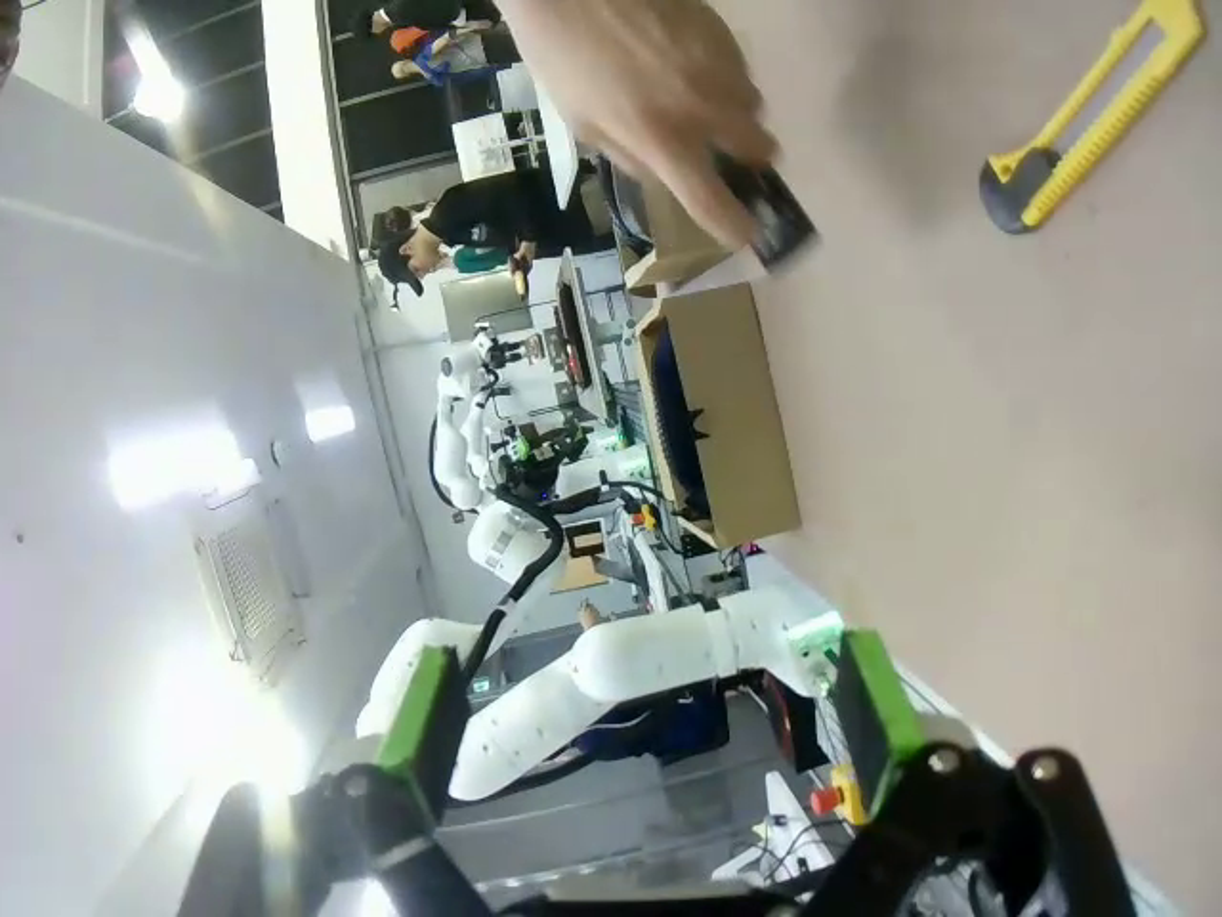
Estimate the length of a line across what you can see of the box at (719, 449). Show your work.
Real span ≈ 23.3 cm
Edge pixels: (686, 296), (740, 543)
Span in the image = √((740 − 686)² + (543 − 296)²) = 253 px
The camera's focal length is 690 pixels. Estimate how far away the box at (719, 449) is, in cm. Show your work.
Distance = focal length × real span / span in the image = 690 × 23.3 / 253 = 63.5 cm
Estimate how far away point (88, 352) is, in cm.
198.2
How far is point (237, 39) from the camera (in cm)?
445.3
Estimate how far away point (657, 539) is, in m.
2.801
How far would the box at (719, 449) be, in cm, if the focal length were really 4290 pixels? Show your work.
Distance = focal length × real span / span in the image = 4290 × 23.3 / 253 = 395.1 cm
